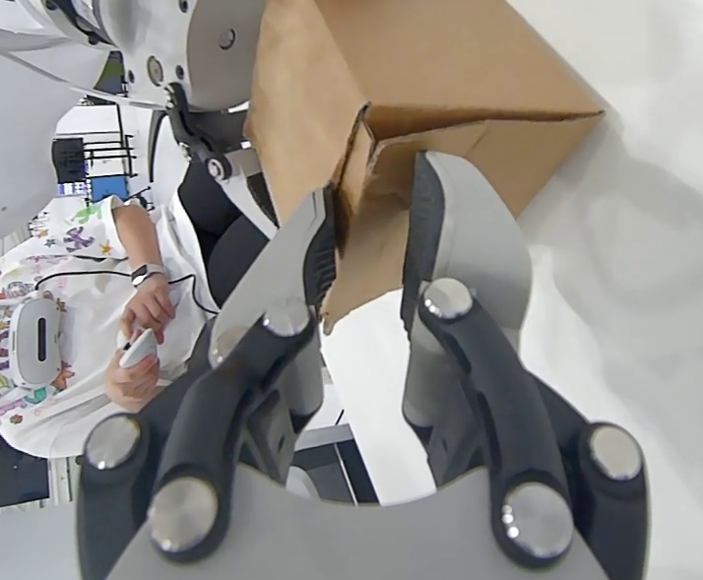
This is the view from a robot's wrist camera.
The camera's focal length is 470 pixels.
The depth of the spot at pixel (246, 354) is 8.6 centimeters.
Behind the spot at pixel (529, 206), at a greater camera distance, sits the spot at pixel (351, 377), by 21.3 centimeters.
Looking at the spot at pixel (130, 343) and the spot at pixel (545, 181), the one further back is the spot at pixel (130, 343).
